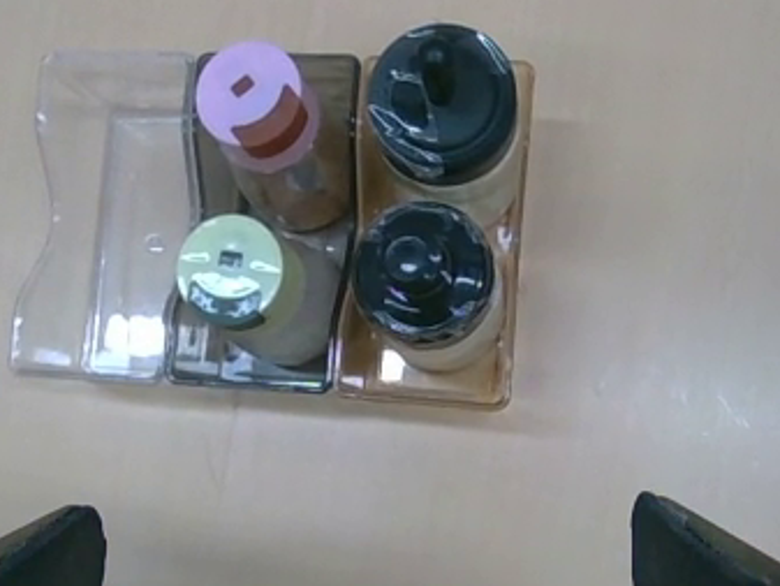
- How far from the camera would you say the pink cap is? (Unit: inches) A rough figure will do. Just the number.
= 15
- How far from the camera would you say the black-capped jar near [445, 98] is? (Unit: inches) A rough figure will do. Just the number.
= 14
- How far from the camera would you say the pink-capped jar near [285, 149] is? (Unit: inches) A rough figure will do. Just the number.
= 16
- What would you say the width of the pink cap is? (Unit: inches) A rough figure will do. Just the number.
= 2
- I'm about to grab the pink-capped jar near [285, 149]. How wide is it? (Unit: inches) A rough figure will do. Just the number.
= 2
